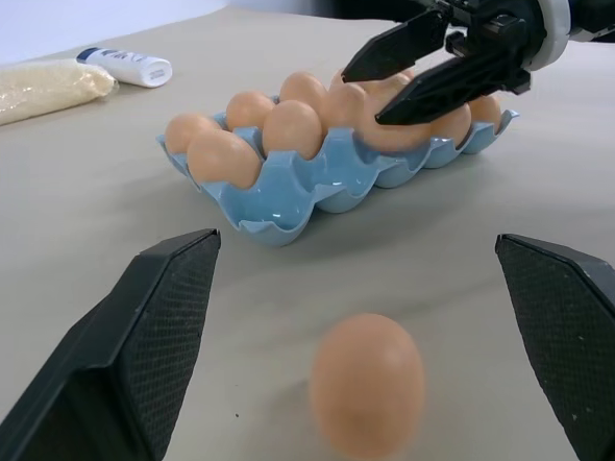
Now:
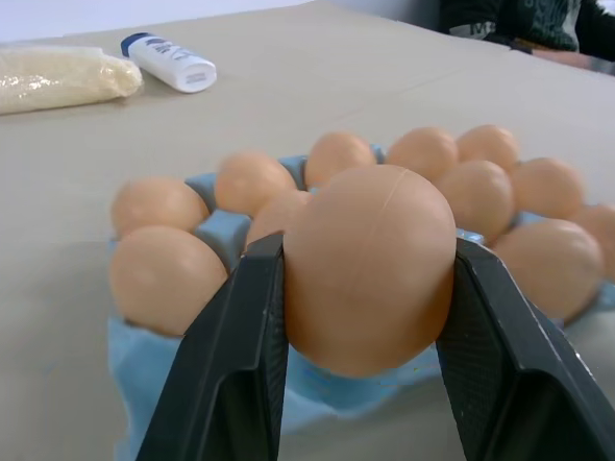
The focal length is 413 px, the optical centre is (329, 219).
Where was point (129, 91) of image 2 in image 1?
[106, 90]
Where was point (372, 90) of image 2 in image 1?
[301, 64]
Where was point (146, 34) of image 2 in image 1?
[97, 49]
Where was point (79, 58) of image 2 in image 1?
[57, 70]
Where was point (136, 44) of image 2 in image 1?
[92, 56]
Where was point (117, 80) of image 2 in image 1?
[95, 83]
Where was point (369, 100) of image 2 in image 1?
[301, 71]
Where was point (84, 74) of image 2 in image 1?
[66, 81]
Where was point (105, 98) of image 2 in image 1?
[87, 100]
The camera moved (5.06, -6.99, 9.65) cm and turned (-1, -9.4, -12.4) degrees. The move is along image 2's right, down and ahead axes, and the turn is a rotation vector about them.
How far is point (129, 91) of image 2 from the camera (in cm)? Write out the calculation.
Match in image 1: (106, 90)
Lens distortion: small
Without the rotation = (106, 90) rotated by (1, 9.4, 12.4) degrees = (216, 55)
Shift in x = 216 − 129 = 87 px
Pixels from centre = 216 − 329 = -113 px
Depth = (focal length × move right − pixels from centre × move ahead) / shift = (413 × 5.06 − (-113) × 9.65) / 87 = (2089.78 − (-1090.45)) / 87 = 3180.23 / 87 = 36.6 cm
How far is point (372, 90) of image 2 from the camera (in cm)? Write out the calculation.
Match in image 1: (301, 64)
Lens distortion: small
Without the rotation = (301, 64) rotated by (1, 9.4, 12.4) degrees = (404, 59)
Shift in x = 404 − 372 = 32 px
Pixels from centre = 404 − 329 = 75 px
Depth = (focal length × move right − pixels from centre × move ahead) / shift = (413 × 5.06 − 75 × 9.65) / 32 = (2089.78 − 723.75) / 32 = 1366.03 / 32 = 42.7 cm
